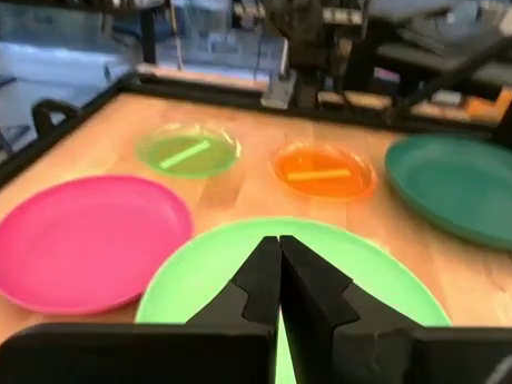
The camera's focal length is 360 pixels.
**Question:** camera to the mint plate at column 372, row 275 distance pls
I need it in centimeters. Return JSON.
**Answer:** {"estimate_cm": 36}

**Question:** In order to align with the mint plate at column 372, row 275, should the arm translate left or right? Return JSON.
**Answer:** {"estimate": "right"}

